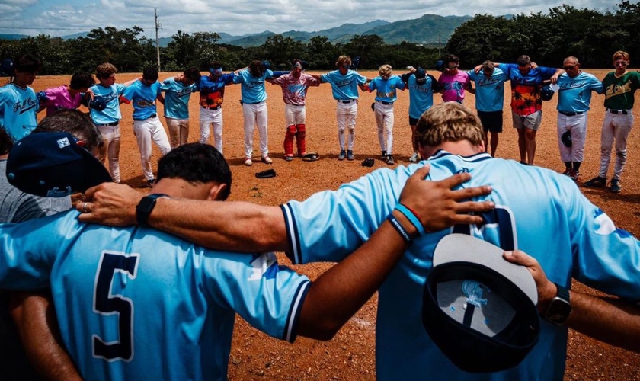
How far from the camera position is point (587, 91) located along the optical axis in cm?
879

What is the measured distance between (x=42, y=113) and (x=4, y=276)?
1897 cm

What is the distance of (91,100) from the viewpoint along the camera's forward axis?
323 inches

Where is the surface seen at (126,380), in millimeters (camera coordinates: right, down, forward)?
(-779, 764, 1688)

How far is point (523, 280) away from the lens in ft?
4.88

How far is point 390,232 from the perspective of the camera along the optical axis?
61.2 inches

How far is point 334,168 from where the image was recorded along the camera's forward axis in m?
10.4

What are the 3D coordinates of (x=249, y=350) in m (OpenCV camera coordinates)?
(-0.70, 1.58, 4.17)

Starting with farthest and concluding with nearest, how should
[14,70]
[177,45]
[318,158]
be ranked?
[177,45], [318,158], [14,70]

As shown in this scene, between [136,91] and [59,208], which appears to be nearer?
[59,208]

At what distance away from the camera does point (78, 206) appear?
171 centimetres

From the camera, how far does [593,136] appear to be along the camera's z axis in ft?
43.3

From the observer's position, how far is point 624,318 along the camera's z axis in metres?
1.72

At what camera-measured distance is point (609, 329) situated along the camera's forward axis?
5.61 ft

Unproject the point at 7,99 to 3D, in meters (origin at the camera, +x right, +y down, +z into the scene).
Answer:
(-5.17, -1.51, 6.95)

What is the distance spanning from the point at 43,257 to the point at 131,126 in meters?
15.6

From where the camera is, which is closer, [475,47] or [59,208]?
[59,208]

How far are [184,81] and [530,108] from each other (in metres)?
7.77

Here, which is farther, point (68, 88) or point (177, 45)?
point (177, 45)

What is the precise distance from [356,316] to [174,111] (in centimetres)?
700

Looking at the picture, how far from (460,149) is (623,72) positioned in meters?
8.73

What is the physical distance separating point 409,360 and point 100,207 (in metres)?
1.48

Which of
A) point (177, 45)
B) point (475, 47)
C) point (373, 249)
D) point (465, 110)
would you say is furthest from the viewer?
point (177, 45)
